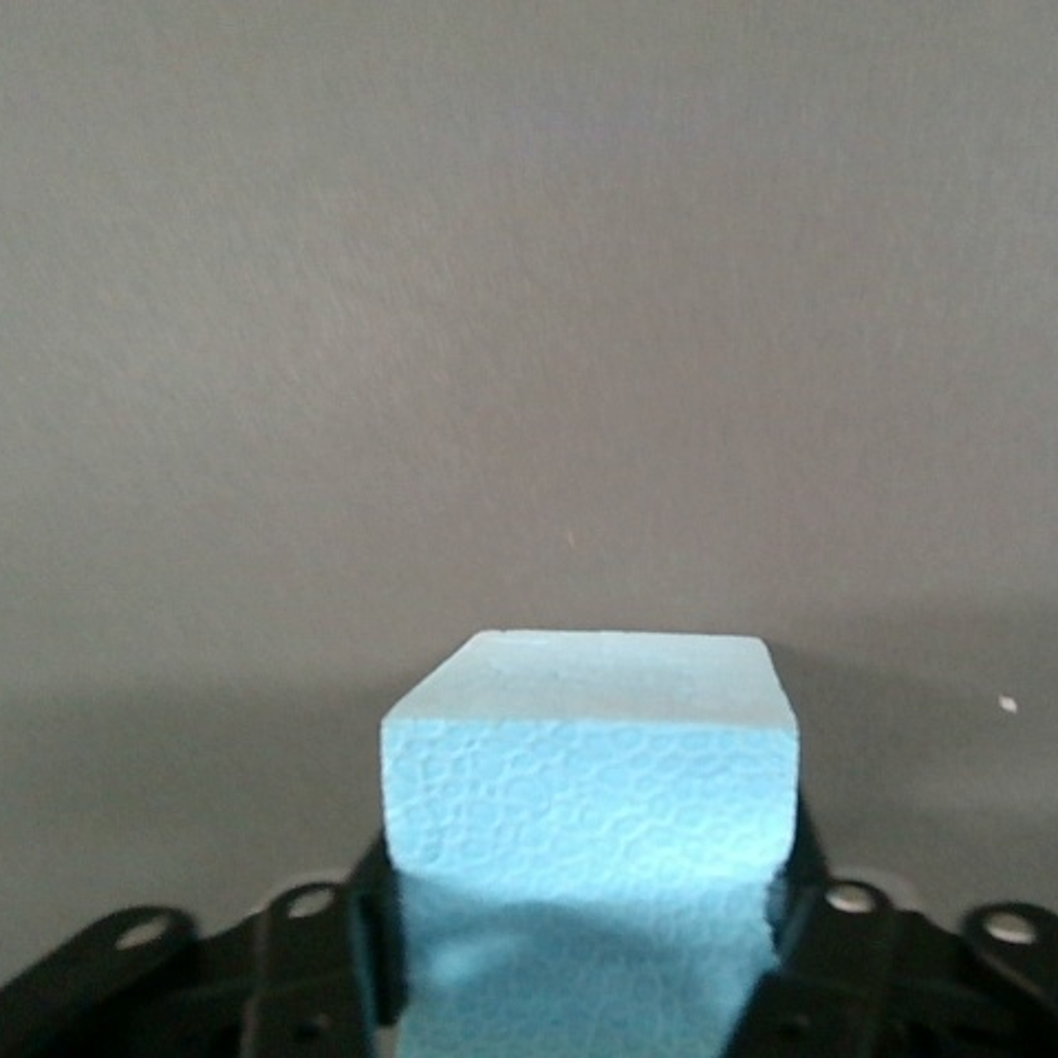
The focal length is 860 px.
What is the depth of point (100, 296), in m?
0.181
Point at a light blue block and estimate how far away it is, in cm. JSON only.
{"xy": [591, 783], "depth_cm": 12.4}
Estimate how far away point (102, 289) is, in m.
0.181
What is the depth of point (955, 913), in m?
0.181
